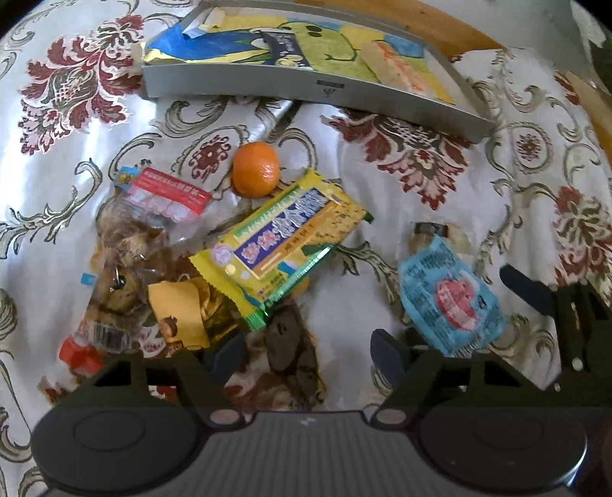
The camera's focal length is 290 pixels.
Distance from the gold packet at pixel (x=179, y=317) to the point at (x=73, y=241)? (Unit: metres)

0.108 metres

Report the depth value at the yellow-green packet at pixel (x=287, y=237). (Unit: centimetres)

16.5 centimetres

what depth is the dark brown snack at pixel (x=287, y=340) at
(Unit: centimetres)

15.1 centimetres

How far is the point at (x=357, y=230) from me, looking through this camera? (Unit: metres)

0.208 metres

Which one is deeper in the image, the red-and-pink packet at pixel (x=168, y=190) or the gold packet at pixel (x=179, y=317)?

the red-and-pink packet

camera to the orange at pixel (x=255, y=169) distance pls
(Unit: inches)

6.6 inches

